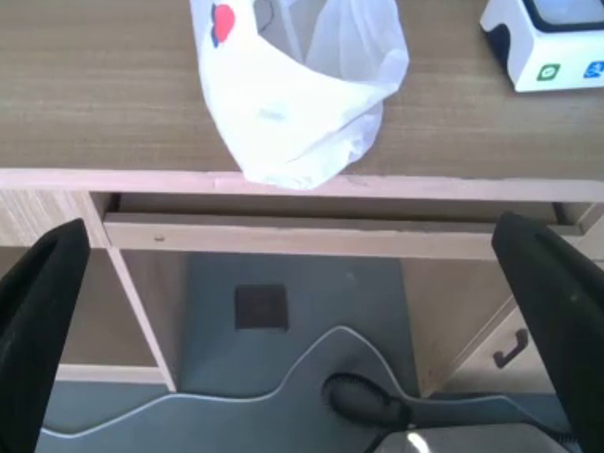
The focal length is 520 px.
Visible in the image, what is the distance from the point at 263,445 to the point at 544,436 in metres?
0.494

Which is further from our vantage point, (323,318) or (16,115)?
(323,318)

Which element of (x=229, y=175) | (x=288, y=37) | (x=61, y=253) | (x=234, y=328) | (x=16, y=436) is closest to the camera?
(x=16, y=436)

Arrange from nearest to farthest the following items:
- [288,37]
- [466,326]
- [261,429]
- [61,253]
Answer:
[61,253]
[288,37]
[466,326]
[261,429]

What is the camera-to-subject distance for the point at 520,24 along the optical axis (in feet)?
1.665

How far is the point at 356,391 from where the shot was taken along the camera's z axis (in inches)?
40.14

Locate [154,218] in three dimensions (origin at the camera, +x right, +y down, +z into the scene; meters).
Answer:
(-0.150, -0.007, 0.522)

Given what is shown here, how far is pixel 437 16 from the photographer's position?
1.942 ft

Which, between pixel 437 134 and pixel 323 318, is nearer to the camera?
pixel 437 134

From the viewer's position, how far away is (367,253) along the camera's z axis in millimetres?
567

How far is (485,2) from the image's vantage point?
611 millimetres

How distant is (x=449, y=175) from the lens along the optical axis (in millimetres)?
457

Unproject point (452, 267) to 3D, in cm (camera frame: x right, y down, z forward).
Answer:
(24.3, 7.1, 89.9)

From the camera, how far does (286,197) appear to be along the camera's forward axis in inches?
21.01

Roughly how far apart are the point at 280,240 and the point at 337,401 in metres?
0.568

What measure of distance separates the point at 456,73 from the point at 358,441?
701mm

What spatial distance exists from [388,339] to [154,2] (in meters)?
0.787

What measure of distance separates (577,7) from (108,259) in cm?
83.6

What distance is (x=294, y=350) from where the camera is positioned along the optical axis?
3.486 ft

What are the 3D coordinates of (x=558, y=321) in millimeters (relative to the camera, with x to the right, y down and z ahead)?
(50, 19, 109)

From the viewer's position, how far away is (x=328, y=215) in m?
0.548

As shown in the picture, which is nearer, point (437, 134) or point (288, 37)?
point (437, 134)

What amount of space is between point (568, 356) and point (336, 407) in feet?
3.110
